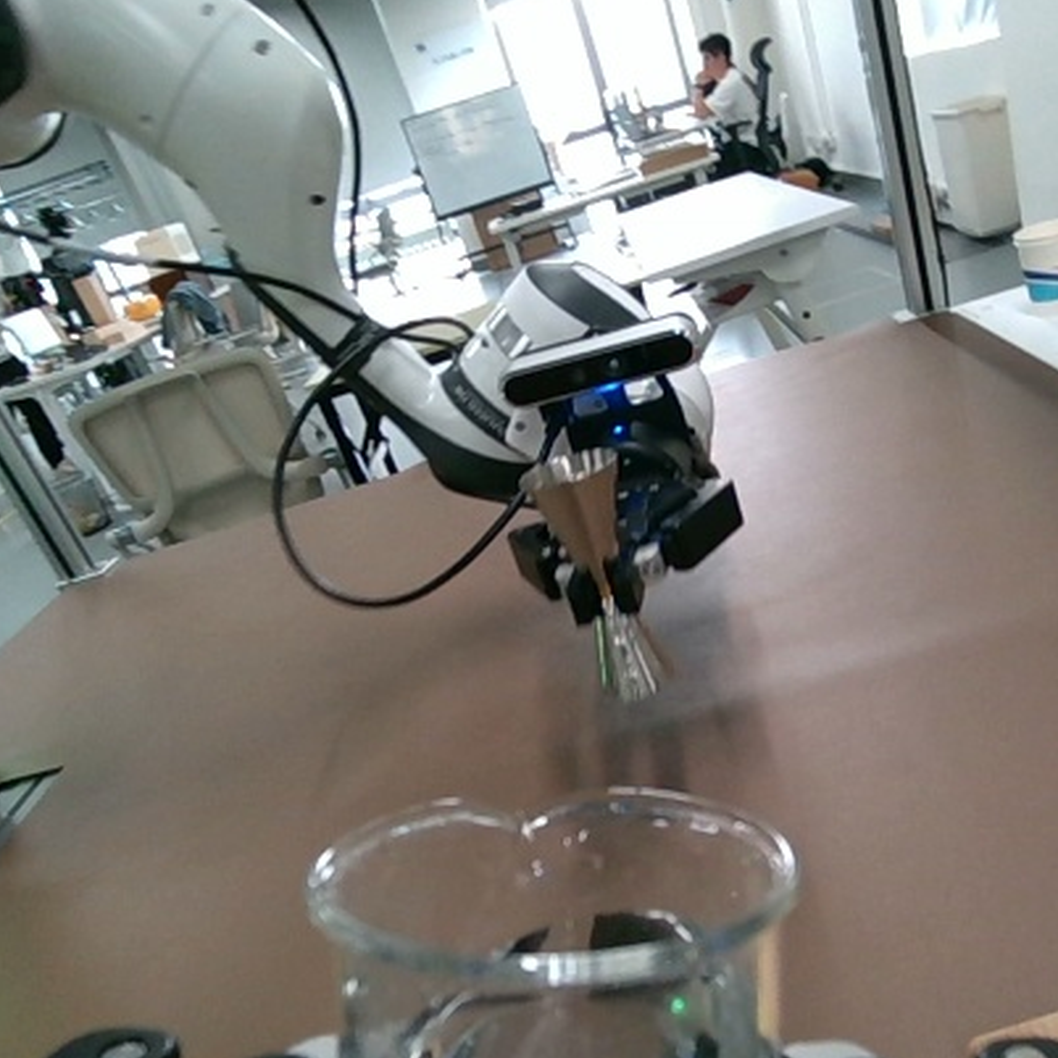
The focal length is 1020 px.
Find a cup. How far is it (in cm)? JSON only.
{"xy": [1046, 246], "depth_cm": 112.3}
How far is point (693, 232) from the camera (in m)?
2.69
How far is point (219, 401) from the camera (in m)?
2.21
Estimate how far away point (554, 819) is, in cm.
19.6
